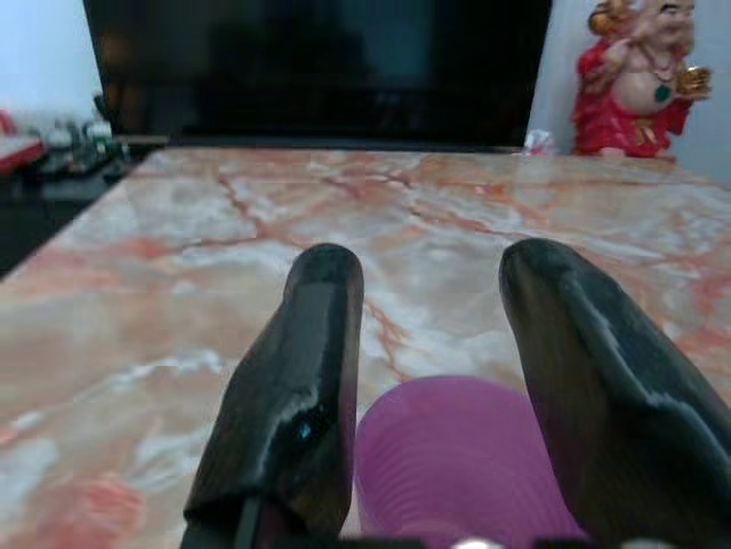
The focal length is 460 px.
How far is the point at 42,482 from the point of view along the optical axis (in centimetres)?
21.9

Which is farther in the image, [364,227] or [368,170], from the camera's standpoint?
[368,170]

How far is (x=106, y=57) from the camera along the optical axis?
1.036 meters

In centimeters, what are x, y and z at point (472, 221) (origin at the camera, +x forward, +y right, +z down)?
(52.3, 12.3, -5.5)

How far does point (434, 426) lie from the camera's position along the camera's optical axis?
16.3 centimetres

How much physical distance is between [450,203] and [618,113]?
842 millimetres

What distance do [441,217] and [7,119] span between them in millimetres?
1278

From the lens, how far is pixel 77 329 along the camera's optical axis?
0.322m

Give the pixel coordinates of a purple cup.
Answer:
(457, 456)

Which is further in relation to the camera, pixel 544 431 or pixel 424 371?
pixel 424 371

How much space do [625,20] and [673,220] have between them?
82.4 cm

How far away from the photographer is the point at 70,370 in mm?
286

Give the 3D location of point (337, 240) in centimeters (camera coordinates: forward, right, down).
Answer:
(46.3, -2.7, -2.9)

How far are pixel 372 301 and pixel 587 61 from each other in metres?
1.074

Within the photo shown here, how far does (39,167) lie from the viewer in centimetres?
107.4

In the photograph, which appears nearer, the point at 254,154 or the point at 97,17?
the point at 254,154

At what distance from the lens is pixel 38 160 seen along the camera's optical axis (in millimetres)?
1119

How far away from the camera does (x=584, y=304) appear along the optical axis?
71mm
